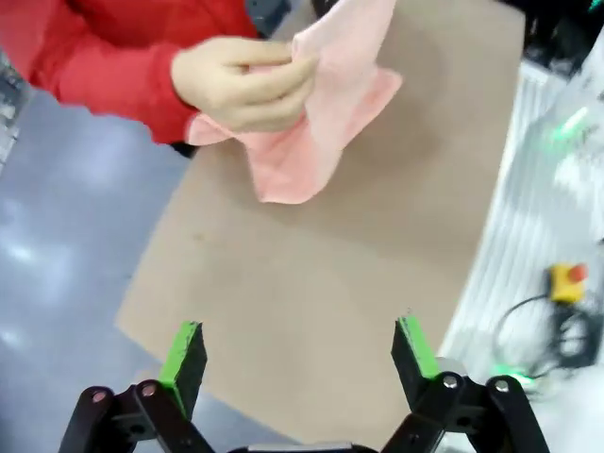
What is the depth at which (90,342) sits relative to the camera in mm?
1635

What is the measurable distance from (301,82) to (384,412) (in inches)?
20.62

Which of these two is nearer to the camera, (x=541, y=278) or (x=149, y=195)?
(x=541, y=278)

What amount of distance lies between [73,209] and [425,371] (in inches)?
90.66

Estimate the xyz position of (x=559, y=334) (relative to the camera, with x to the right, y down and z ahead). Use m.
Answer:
(0.586, 0.233, 0.597)

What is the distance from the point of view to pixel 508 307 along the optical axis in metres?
0.65

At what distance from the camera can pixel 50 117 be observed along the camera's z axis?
2134mm

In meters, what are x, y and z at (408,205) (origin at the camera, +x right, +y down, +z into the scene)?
(0.194, -0.049, 0.602)

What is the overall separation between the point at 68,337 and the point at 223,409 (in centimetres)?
108.1

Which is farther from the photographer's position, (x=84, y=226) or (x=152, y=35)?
(x=84, y=226)

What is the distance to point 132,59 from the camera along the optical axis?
32.6 cm

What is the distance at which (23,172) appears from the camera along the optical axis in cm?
205.5

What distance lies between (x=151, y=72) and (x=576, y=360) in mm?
948

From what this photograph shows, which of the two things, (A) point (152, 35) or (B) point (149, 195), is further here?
(B) point (149, 195)

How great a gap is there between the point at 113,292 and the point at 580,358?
6.576 feet

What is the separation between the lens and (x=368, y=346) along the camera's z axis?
556 mm

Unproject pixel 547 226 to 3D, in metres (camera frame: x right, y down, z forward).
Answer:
(0.593, -0.014, 0.676)

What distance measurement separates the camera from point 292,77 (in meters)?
0.26

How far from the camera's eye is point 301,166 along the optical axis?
0.66 m

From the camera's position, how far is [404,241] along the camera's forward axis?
0.59m

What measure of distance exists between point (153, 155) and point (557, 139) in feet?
6.25

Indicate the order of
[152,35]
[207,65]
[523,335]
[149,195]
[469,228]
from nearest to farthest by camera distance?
[207,65] < [152,35] < [469,228] < [523,335] < [149,195]

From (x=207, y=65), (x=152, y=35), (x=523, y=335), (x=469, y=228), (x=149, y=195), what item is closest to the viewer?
(x=207, y=65)
